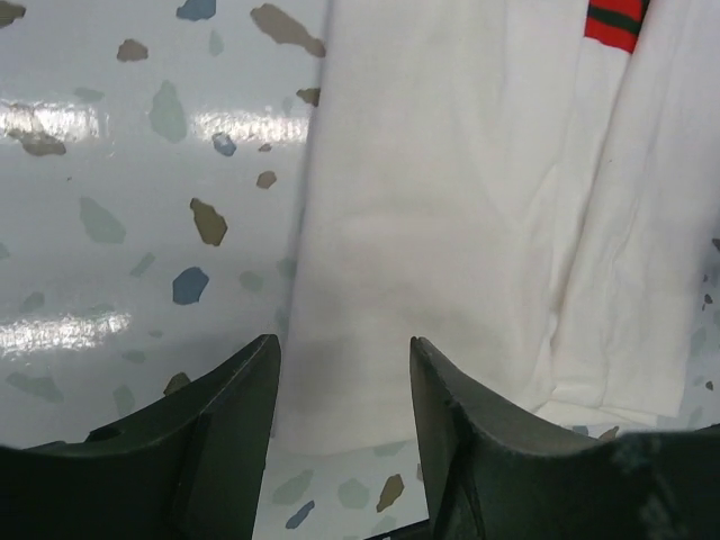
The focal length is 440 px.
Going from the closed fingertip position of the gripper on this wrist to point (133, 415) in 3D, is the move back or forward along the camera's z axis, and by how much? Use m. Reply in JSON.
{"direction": "back", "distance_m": 0.066}

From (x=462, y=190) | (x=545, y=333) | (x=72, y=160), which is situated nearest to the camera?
(x=72, y=160)

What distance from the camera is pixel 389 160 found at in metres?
0.195

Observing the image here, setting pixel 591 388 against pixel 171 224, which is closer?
pixel 171 224

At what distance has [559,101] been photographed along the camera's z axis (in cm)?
22.6

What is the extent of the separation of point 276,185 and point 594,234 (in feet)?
0.594

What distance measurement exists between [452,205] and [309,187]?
7.1 centimetres

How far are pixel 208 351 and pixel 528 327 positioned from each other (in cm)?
16.1

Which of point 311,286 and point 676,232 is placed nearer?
point 311,286

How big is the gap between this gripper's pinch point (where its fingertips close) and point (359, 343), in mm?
54

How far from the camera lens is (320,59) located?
6.99 inches

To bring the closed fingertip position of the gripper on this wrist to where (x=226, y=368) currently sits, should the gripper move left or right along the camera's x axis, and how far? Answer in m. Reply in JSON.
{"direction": "left", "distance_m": 0.027}

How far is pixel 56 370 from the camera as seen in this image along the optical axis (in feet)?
0.515

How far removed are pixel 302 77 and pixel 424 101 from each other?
0.186 ft

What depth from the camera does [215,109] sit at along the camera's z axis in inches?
6.50

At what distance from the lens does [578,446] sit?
6.1 centimetres

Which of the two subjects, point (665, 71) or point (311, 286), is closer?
point (311, 286)

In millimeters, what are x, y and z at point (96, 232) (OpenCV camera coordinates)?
(-97, -15, 156)

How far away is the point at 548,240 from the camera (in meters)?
0.236

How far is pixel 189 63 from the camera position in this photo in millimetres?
160

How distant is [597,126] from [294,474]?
0.782ft

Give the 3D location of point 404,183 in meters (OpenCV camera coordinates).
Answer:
(0.017, -0.041, 0.199)

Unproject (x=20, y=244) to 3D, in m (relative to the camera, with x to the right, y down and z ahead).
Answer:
(-0.118, -0.010, 0.148)

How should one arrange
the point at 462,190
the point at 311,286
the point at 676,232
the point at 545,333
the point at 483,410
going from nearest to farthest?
the point at 483,410
the point at 311,286
the point at 462,190
the point at 545,333
the point at 676,232

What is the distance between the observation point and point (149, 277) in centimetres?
16.4

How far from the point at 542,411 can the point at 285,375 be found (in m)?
0.153

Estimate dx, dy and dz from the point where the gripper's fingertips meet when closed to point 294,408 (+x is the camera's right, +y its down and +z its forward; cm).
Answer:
(-2.4, 3.5, 4.5)
